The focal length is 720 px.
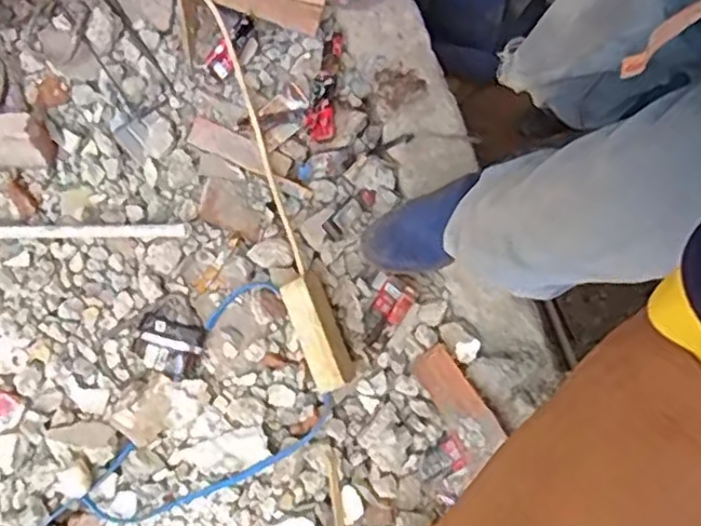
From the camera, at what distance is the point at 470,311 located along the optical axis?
1.073 meters

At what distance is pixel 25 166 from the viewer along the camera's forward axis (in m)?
1.040

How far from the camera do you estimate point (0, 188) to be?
1018 millimetres

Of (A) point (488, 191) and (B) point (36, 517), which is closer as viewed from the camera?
(A) point (488, 191)

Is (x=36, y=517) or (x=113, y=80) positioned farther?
(x=113, y=80)

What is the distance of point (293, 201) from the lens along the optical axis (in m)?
1.089

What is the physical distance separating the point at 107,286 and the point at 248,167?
0.894 feet

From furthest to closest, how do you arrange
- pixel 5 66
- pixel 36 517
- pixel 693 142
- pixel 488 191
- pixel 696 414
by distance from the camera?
pixel 5 66, pixel 36 517, pixel 488 191, pixel 693 142, pixel 696 414

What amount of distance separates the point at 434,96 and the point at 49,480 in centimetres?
78.6

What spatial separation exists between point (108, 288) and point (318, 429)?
36.2 cm

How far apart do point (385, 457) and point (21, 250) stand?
0.597 m

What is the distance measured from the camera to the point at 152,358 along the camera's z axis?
100.6 centimetres

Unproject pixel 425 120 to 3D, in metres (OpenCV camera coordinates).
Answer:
(0.115, -0.221, 1.111)

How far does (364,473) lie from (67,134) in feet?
2.166

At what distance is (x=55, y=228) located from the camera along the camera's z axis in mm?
1022

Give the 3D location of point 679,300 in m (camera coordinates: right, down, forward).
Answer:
(0.117, 0.013, 0.264)

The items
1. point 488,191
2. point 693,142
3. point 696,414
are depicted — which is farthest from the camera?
point 488,191

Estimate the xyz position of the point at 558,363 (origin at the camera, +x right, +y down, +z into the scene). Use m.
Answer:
(0.302, 0.145, 1.073)

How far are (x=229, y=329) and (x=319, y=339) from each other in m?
0.145

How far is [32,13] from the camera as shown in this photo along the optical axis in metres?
1.056

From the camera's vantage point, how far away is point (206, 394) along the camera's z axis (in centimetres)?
100.3

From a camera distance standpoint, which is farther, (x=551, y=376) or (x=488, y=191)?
(x=551, y=376)

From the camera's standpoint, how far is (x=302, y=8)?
1.085m
